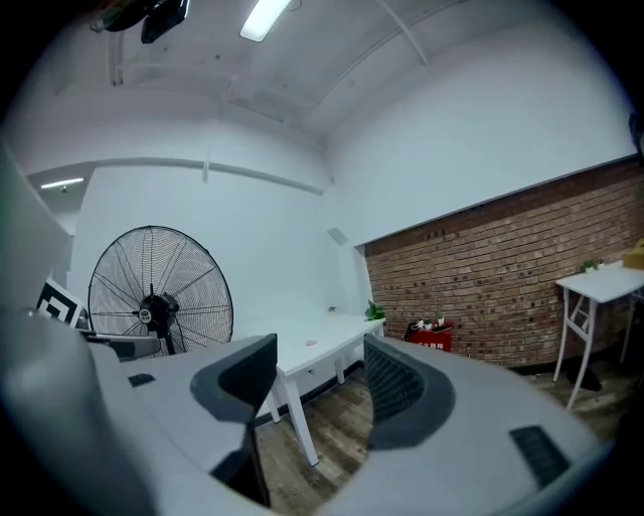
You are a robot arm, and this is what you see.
Q: Quick one: pixel [365, 390] nearer the lens than pixel [386, 343]?
A: no
Q: What's the distance from my viewpoint to pixel [270, 358]?
A: 81 mm
Q: Hey, which is nearer the camera, pixel [224, 144] or pixel [255, 138]?
A: pixel [224, 144]
Q: Camera-to-pixel [418, 171] range?
A: 1073 mm
Q: What's the camera's distance to pixel [457, 235]?
A: 1004 mm
Q: Pixel [255, 138] from pixel [457, 235], distance?
A: 2064 mm
